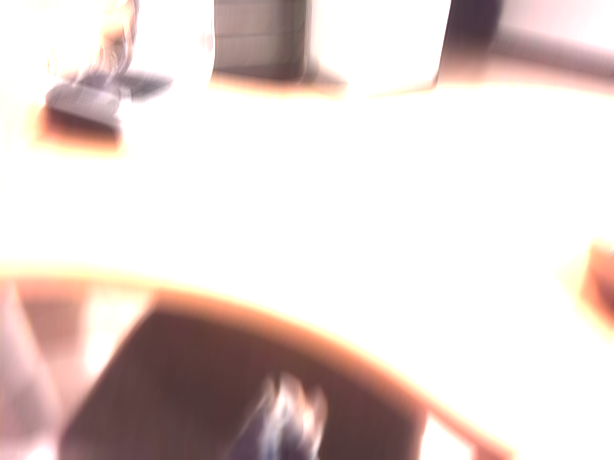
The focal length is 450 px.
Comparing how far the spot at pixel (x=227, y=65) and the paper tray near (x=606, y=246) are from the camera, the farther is the spot at pixel (x=227, y=65).
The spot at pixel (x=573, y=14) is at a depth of 4975 mm.
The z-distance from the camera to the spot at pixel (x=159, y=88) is 602 mm.
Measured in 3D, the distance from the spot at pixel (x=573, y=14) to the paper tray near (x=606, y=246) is 5928 mm.
